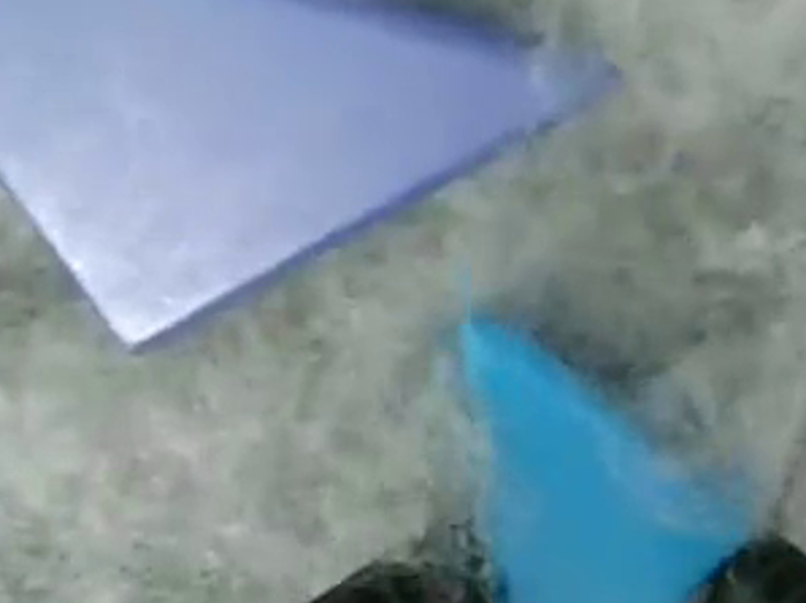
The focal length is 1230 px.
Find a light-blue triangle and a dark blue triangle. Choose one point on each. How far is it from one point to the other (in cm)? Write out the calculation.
Light-blue triangle: pixel (601, 531), depth ≈ 11.6 cm
Dark blue triangle: pixel (193, 112), depth ≈ 9.8 cm
Offset in the image plane ≈ 4.9 cm
Depth offset = 11.6 - 9.8 = 1.8 cm
Total distance = √(offset in the image plane² + depth offset²) = √(4.9² + 1.8²) = 5.2 cm
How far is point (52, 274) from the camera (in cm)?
11.1
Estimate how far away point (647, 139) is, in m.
0.104
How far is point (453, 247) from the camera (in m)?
0.108
